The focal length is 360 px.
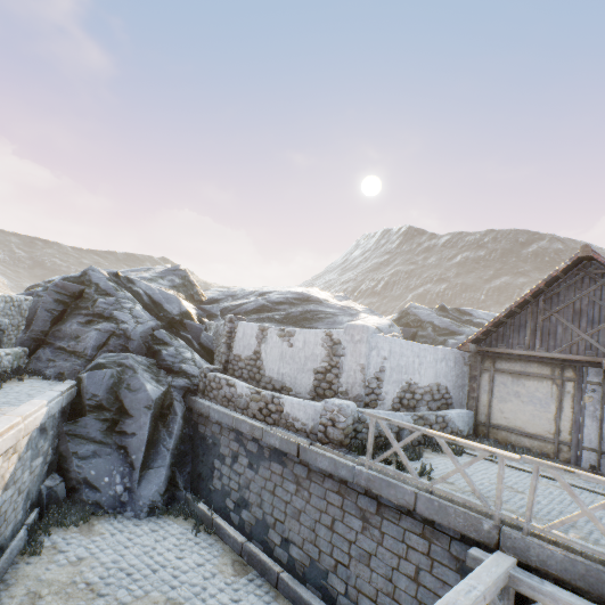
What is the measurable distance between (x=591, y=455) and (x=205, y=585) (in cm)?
1042

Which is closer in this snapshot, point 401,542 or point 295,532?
point 401,542

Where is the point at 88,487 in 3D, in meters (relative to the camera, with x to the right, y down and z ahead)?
(-6.53, 5.63, 10.47)

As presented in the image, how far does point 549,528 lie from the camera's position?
18.4 feet

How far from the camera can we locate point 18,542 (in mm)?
8118

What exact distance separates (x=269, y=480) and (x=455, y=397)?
6.82m

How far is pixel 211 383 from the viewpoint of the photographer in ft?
42.5

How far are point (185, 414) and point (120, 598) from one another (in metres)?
6.13

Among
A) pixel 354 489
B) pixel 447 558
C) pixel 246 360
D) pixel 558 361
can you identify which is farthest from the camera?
pixel 246 360

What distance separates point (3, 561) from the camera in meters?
7.37

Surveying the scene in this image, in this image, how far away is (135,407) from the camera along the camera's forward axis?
11864mm

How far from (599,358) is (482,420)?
366cm

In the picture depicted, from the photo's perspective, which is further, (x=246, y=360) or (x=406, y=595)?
(x=246, y=360)

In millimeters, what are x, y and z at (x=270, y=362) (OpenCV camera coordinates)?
(-1136, 2101, 12334)

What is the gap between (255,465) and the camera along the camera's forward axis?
33.6ft

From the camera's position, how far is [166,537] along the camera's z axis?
9672 mm

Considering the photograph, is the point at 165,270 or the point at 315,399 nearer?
the point at 315,399

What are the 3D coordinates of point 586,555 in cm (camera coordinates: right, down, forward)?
(400, 361, 535)

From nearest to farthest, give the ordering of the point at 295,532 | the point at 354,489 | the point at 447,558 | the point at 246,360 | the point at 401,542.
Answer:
the point at 447,558 → the point at 401,542 → the point at 354,489 → the point at 295,532 → the point at 246,360

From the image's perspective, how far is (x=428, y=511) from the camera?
6.74m

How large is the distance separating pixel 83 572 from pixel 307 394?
6.89 m

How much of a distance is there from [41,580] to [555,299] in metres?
14.8

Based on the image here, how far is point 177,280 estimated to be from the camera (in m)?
23.1
